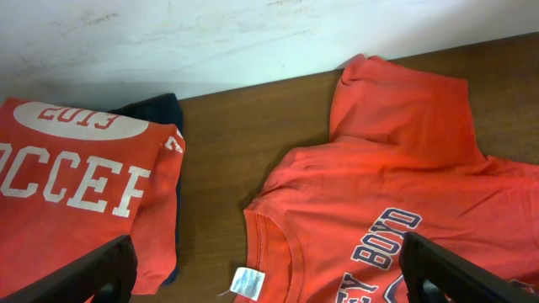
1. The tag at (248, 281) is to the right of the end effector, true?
nope
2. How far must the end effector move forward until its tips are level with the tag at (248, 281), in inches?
about 6.4 inches
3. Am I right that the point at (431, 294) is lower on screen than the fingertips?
yep
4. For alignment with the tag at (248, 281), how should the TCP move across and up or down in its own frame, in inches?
left: 1.1 inches / down: 8.8 inches
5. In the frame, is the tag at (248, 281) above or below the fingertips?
below
